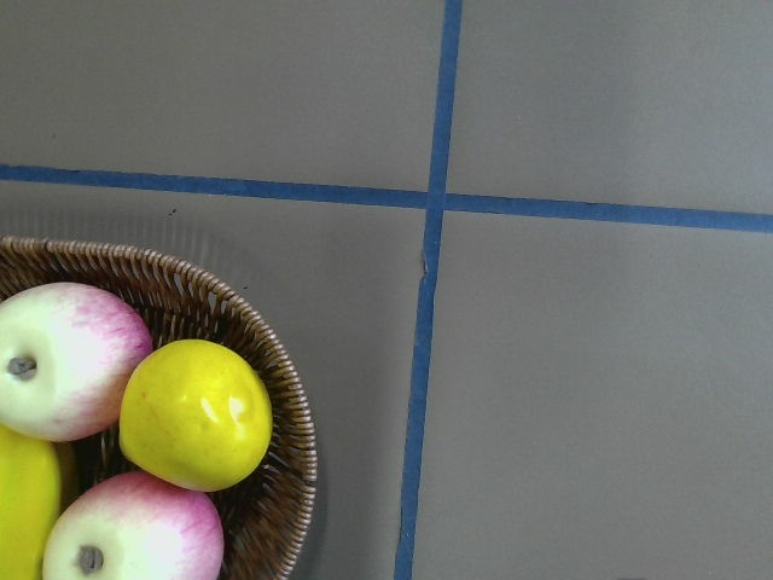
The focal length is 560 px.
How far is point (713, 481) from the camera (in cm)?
31.1
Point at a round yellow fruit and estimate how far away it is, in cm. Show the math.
Position in the image: (195, 423)
Endpoints: (126, 391), (269, 438)
Size in pixels = sqrt((269 - 126)**2 + (438 - 391)**2) = 151 px
Real size ~ 7.1 cm
Depth = focal length * real size / size in pixels = 560 * 7.1 / 151 = 26.3 cm
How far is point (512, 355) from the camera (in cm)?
32.0
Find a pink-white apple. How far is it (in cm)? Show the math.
Position in the image: (74, 341)
Endpoints: (76, 283), (76, 439)
Size in pixels = 439 - 283 = 156 px
Real size ~ 7.7 cm
Depth = focal length * real size / size in pixels = 560 * 7.7 / 156 = 27.6 cm
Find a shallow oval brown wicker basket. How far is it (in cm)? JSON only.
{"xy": [184, 302], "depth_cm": 31.1}
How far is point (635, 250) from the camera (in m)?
0.31
